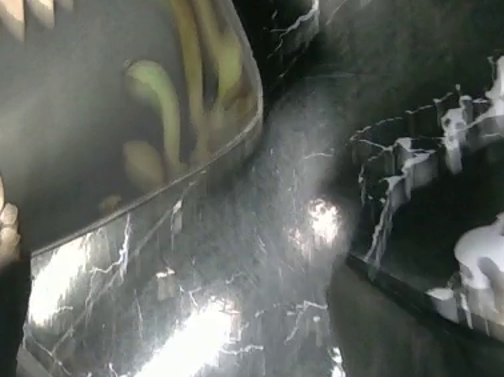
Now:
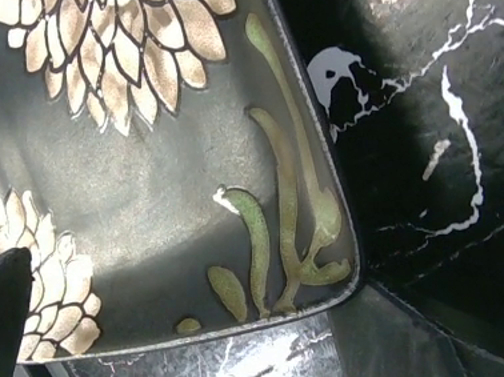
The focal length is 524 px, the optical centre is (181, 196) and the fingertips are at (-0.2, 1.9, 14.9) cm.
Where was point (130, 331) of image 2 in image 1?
[52, 226]
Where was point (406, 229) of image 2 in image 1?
[263, 34]
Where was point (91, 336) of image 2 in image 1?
[12, 243]
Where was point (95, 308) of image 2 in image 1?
[12, 216]
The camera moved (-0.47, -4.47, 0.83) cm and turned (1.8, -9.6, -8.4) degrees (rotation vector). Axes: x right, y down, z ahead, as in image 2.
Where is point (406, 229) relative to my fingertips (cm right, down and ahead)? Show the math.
In image 1: (263, 34)
Lens distortion: small
With the camera's turn undone = (263, 34) rotated by (-1.8, 9.6, 8.4) degrees = (378, 66)
Disparity in y = 66 - 229 = -163 px
Pixels from centre = 66 - 196 = -130 px
Depth = (focal length · move down - pixels from centre · move ahead) / disparity = (524 · (-4.47) - (-130) · 0.83) / (-163) = (-2342.28 - (-107.9)) / (-163) = -2234.38 / (-163) = 13.7 cm
Right of the camera = (x - centre x) · depth / focal length = (406 - 181) · 13.7 / 524 = 5.9 cm
Down from the camera = (y - centre y) · depth / focal length = (229 - 196) · 13.7 / 524 = 0.9 cm
Offset = (right, down, depth) - fingertips = (5.9, 0.9, 13.7) - (-0.2, 1.9, 14.9) = (6.1, -1.0, -1.2) cm
Would the fingertips close on that exact spot? no
